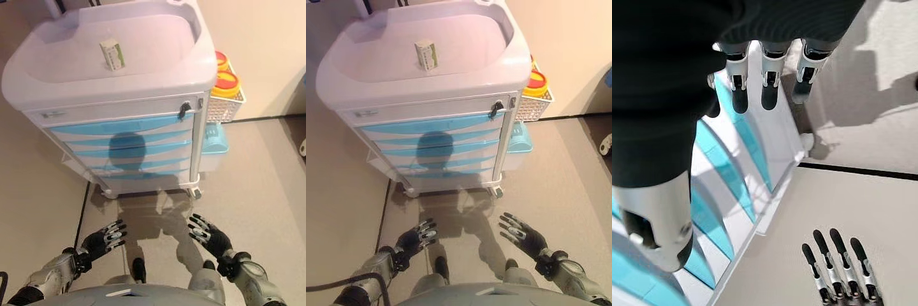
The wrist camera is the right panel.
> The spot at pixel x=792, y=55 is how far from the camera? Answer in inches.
In camera coordinates, the spot at pixel x=792, y=55 has a depth of 29.5 in.
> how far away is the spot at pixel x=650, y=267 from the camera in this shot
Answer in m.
The spot at pixel x=650, y=267 appears at a camera distance of 0.389 m.
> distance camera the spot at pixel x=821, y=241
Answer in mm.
The estimated depth of the spot at pixel x=821, y=241 from the camera is 283 mm.
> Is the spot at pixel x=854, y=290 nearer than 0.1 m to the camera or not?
no
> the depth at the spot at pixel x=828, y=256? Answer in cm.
The depth of the spot at pixel x=828, y=256 is 27.0 cm.
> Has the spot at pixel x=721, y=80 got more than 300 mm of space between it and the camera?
yes
